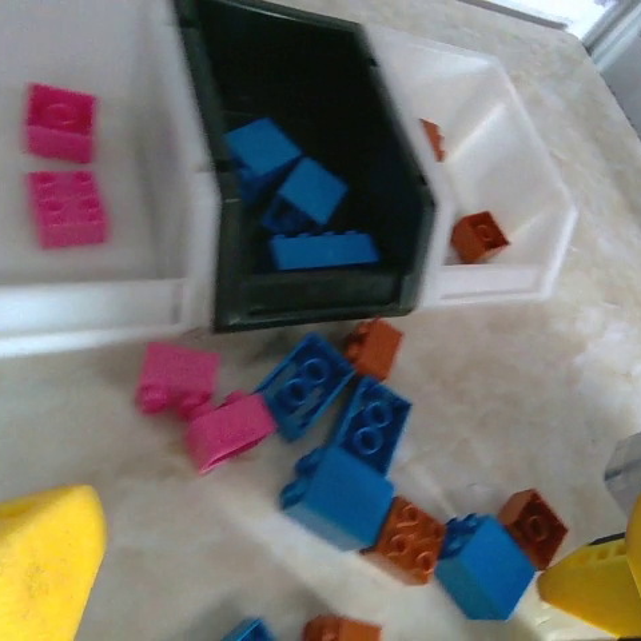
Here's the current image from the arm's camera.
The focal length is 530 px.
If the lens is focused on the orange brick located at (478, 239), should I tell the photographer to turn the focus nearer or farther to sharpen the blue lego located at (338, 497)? nearer
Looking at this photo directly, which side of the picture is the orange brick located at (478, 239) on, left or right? right
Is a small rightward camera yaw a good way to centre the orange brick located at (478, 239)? yes
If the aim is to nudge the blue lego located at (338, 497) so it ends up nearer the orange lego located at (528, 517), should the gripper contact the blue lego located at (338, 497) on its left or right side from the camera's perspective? left
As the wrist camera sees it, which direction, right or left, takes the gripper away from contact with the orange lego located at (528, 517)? left
